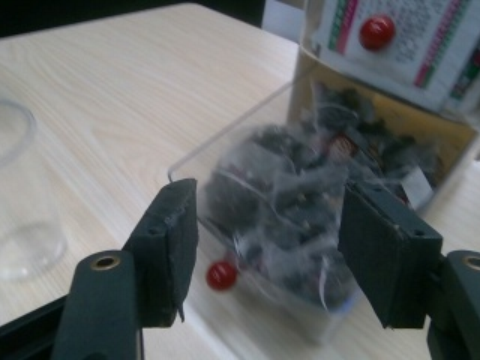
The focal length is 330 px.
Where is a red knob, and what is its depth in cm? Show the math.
Location: (219, 273)
Endpoints: (206, 275), (236, 275)
Apparent span = 236 - 206 = 30 px
Physical span ≈ 1.6 cm
Distance from the camera = focal length × physical span / apparent span = 330 × 1.6 / 30 = 17.6 cm
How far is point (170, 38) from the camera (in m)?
0.49
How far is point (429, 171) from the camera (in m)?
0.21
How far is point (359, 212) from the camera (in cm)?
9.0
